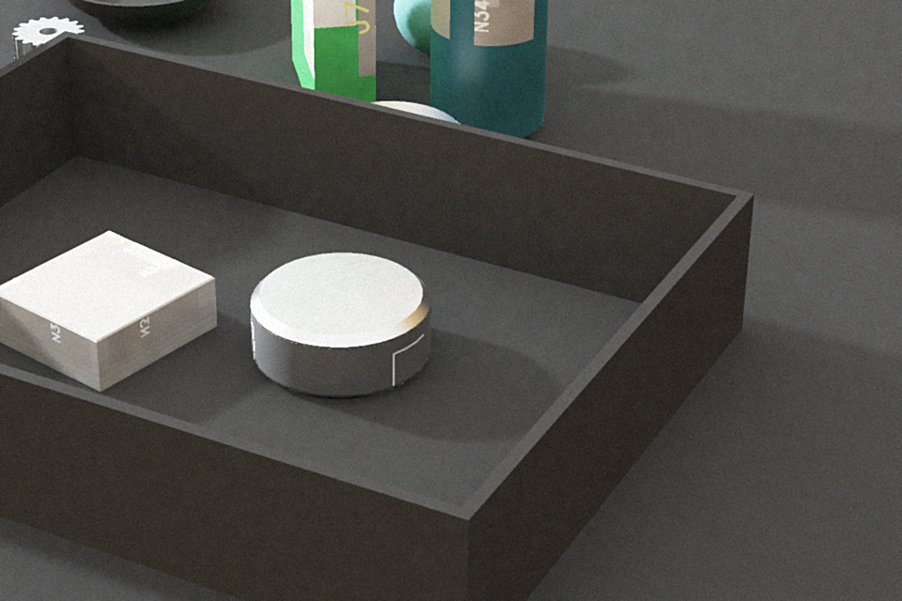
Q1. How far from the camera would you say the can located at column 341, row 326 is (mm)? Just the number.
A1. 1030

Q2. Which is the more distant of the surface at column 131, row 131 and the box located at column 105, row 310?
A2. surface at column 131, row 131

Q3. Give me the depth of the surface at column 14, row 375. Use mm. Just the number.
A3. 922

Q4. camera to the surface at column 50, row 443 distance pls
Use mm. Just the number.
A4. 928

